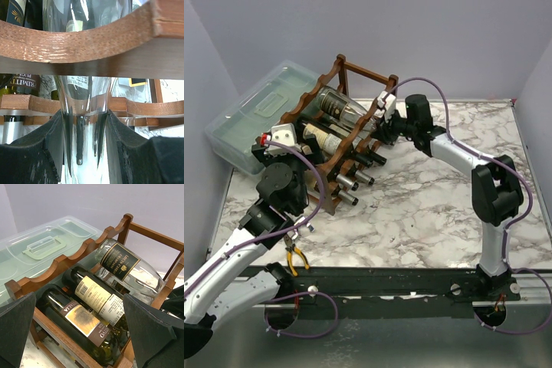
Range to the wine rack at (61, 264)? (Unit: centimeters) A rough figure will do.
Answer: 33
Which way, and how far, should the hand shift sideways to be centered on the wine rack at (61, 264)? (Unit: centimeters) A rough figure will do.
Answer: 5 to the left
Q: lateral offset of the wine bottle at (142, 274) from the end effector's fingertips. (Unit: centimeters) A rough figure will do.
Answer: 14 to the right
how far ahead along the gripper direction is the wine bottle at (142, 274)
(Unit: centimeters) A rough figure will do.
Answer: 16
